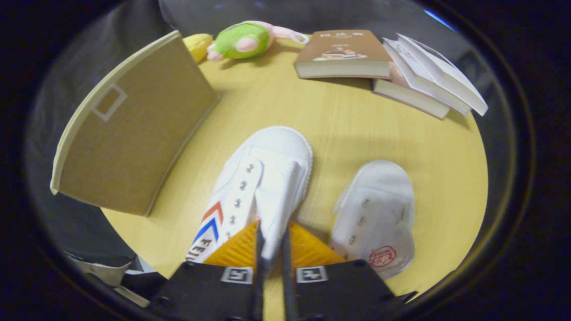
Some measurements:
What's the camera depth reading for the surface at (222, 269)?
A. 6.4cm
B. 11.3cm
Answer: A
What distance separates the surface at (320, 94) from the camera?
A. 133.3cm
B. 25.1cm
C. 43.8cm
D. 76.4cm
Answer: B
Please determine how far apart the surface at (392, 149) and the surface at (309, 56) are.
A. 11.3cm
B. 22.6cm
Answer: B
